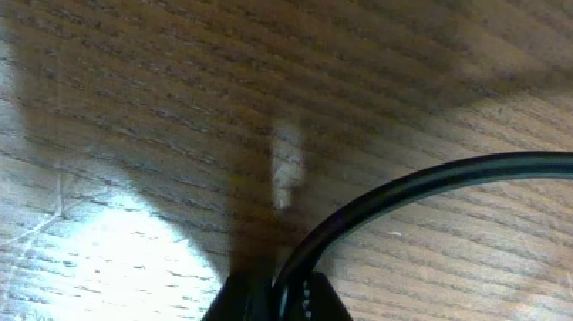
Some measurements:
Measured from the camera, the spot at pixel (159, 210) is 8 cm away.
The spot at pixel (39, 104) appears at a camera distance of 7 cm.
Looking through the camera, the spot at pixel (165, 159) is about 8 cm away.
The distance separating the spot at pixel (159, 210) and the spot at pixel (165, 159) is roughly 1 cm.
The depth of the spot at pixel (159, 246) is 9 cm.
